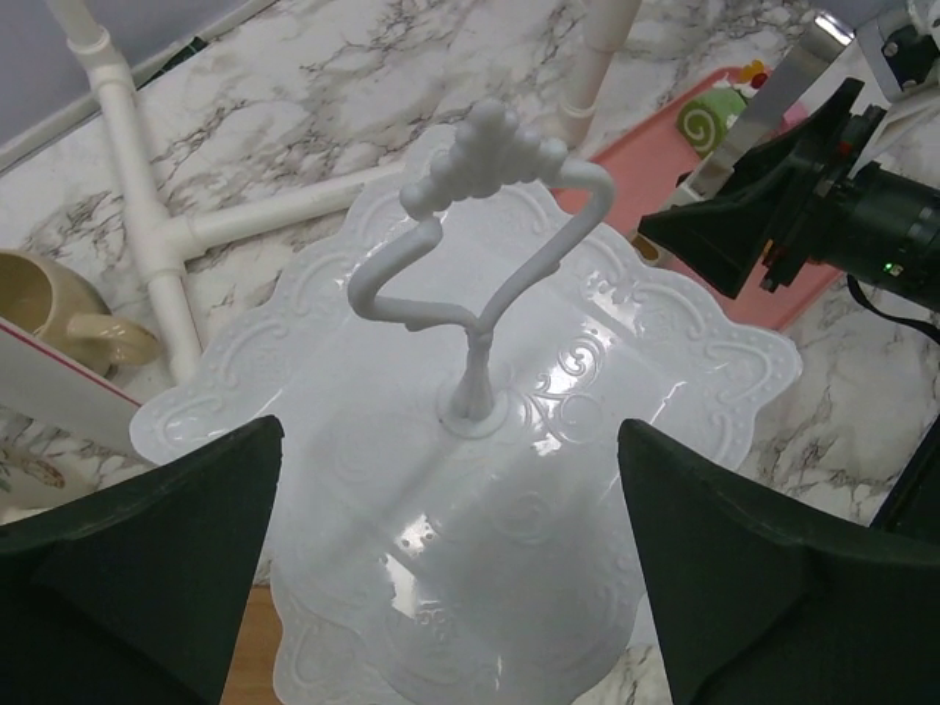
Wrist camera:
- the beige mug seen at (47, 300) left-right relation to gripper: left
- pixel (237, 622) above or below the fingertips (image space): below
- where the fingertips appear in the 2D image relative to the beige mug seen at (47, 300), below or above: below
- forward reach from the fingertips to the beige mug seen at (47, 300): 200 millimetres
